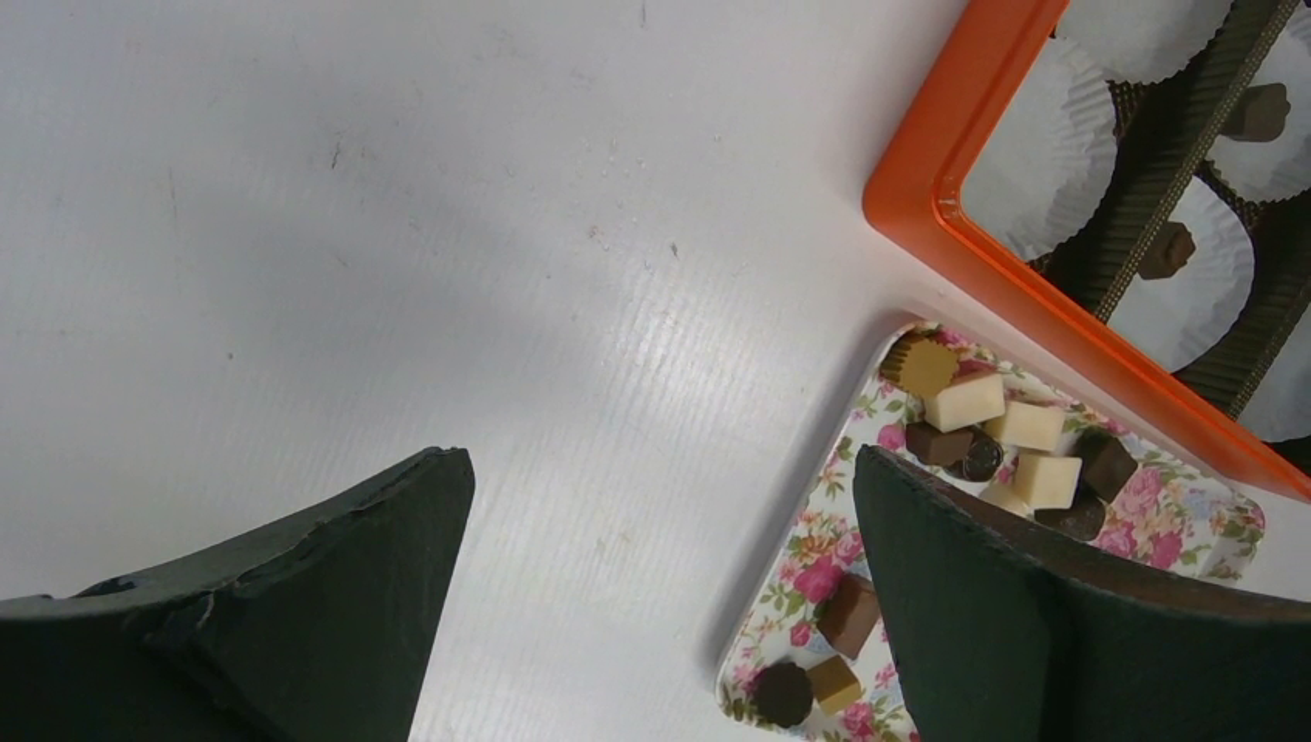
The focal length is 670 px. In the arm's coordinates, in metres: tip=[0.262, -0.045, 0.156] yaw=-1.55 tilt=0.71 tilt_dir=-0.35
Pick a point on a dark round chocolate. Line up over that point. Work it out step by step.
Dark round chocolate: at (784, 694)
Going straight down, the gripper lands at: (564, 349)
Offset right in the picture ≈ 0.099 m
Offset up in the picture ≈ -0.174 m
Picture right, in the arm's axes = (cos(yaw), sin(yaw)) = (cos(-1.55), sin(-1.55)) = (0.021, -1.000)
Picture up, in the arm's axes = (-sin(yaw), cos(yaw)) = (1.000, 0.021)
Move = offset right * picture right + offset up * picture up = 0.099 * (0.021, -1.000) + (-0.174) * (1.000, 0.021) = (-0.172, -0.103) m
Target = tip + move = (0.262, -0.045) + (-0.172, -0.103) = (0.090, -0.148) m
Distance to move = sqrt((-0.172)^2 + (-0.103)^2) = 0.200 m
Lined up already (within 0.02 m)? 0.200 >= 0.02, so no
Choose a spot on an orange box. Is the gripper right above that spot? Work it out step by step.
Orange box: at (931, 184)
Going straight down, the gripper lands at: (564, 349)
Offset right in the picture ≈ 0.134 m
Offset up in the picture ≈ 0.066 m
Picture right, in the arm's axes = (cos(yaw), sin(yaw)) = (cos(-1.55), sin(-1.55)) = (0.021, -1.000)
Picture up, in the arm's axes = (-sin(yaw), cos(yaw)) = (1.000, 0.021)
Move = offset right * picture right + offset up * picture up = 0.134 * (0.021, -1.000) + 0.066 * (1.000, 0.021) = (0.069, -0.133) m
Target = tip + move = (0.262, -0.045) + (0.069, -0.133) = (0.331, -0.178) m
Distance to move = sqrt(0.069^2 + (-0.133)^2) = 0.150 m
Lined up (within 0.02 m)? 0.150 >= 0.02, so no
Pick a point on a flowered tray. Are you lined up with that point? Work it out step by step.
Flowered tray: at (1186, 526)
Going straight down, the gripper lands at: (564, 349)
Offset right in the picture ≈ 0.364 m
Offset up in the picture ≈ -0.123 m
Picture right, in the arm's axes = (cos(yaw), sin(yaw)) = (cos(-1.55), sin(-1.55)) = (0.021, -1.000)
Picture up, in the arm's axes = (-sin(yaw), cos(yaw)) = (1.000, 0.021)
Move = offset right * picture right + offset up * picture up = 0.364 * (0.021, -1.000) + (-0.123) * (1.000, 0.021) = (-0.115, -0.367) m
Target = tip + move = (0.262, -0.045) + (-0.115, -0.367) = (0.147, -0.412) m
Distance to move = sqrt((-0.115)^2 + (-0.367)^2) = 0.385 m
Lined up (within 0.02 m)? 0.385 >= 0.02, so no
